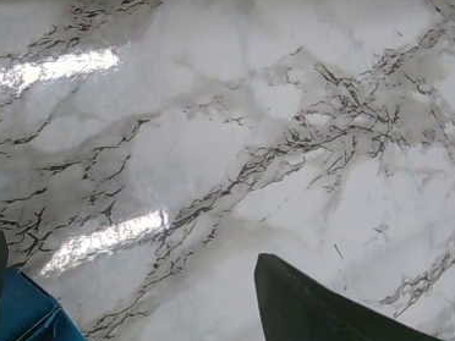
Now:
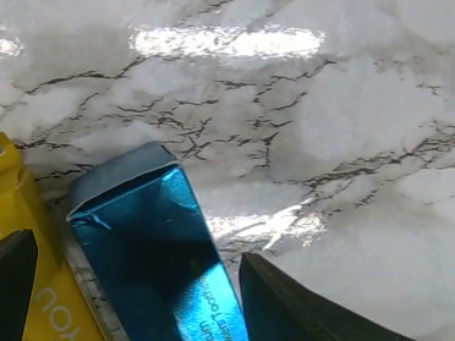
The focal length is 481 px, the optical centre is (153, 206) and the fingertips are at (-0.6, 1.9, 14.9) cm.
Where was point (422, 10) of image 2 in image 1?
[209, 55]
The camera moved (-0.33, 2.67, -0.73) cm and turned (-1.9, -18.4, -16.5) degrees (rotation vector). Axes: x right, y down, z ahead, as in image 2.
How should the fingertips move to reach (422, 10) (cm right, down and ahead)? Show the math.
Match in image 1: (209, 55)
Lens distortion: small
Corrected for the turn = (209, 55) rotated by (1.9, 18.4, 16.5) degrees = (428, 68)
Parallax in y = 68 - 10 = 58 px
Pixels from centre = 68 - 206 = -138 px
Depth = (focal length · move down - pixels from centre · move ahead) / parallax = (481 · 2.67 - (-138) · (-0.73)) / 58 = (1284.27 - 100.74) / 58 = 1183.53 / 58 = 20.4 cm
Right of the camera ≈ 11.6 cm
Down from the camera ≈ -8.4 cm
Offset = (right, down, depth) - fingertips = (11.6, -8.4, 20.4) - (-0.6, 1.9, 14.9) = (12.2, -10.3, 5.5) cm
Between the fingers? no
